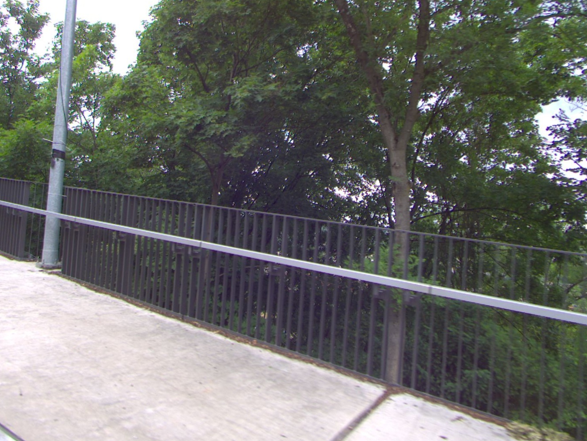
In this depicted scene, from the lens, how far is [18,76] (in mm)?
14995

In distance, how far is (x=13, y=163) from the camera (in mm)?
9462

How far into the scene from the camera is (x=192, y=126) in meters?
7.36

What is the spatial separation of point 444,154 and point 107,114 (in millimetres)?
7800

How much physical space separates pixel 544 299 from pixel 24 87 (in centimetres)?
1828

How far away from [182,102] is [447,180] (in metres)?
6.98

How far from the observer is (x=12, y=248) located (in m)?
7.23

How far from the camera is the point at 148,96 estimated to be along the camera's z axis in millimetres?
8395

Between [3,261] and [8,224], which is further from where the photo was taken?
[8,224]

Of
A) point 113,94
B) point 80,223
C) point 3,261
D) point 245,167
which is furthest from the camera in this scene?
point 245,167

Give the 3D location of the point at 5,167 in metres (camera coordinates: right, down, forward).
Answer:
(-6.54, -1.16, 9.23)

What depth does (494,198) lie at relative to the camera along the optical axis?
11178 mm

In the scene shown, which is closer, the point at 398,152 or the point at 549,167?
the point at 398,152

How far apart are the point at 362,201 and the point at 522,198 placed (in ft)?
20.6

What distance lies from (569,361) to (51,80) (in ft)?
55.7

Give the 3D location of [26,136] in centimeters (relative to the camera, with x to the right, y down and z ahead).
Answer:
(-603, -183, 922)

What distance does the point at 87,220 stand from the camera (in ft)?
19.3

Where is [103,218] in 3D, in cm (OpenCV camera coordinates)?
(-268, -3, 582)

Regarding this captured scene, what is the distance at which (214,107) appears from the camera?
8.25m

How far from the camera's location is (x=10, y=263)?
22.2 ft

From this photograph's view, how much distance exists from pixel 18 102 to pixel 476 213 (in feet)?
51.6

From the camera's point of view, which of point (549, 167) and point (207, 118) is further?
point (549, 167)

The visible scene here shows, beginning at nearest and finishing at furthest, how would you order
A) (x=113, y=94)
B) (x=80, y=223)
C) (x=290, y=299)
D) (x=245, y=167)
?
(x=80, y=223)
(x=113, y=94)
(x=245, y=167)
(x=290, y=299)
